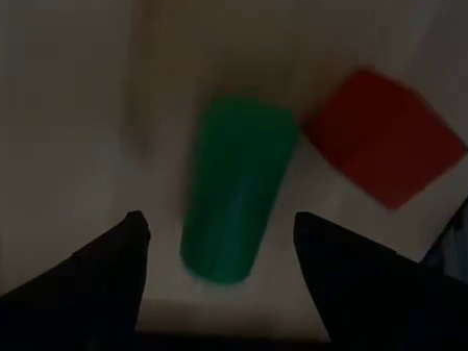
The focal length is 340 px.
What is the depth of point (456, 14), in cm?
11.0
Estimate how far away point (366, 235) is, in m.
0.160
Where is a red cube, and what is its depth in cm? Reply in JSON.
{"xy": [385, 135], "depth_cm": 10.2}
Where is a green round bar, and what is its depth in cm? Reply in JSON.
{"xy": [236, 189], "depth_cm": 10.3}
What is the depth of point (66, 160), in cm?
12.8
